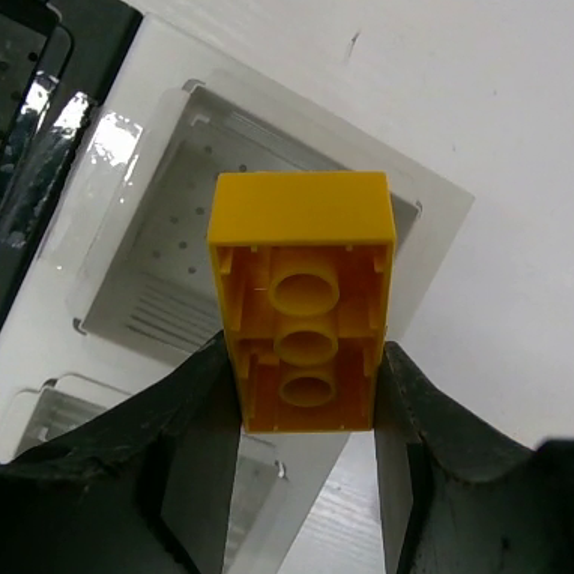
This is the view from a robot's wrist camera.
> Where along the depth axis is the yellow-orange lego, counting from the camera?
10.0 centimeters.
> 1 centimeter wide hole, the yellow-orange lego pass or not
True or false?
False.
